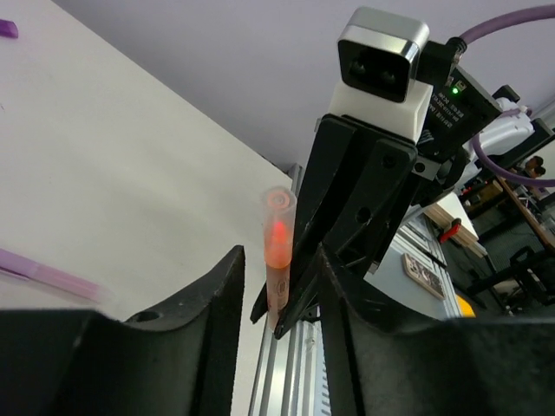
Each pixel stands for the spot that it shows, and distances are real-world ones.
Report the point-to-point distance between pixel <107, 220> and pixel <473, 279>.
around 4.246 meters
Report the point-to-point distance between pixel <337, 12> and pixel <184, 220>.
around 0.461 meters
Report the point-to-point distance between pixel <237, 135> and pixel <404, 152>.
around 0.640 meters
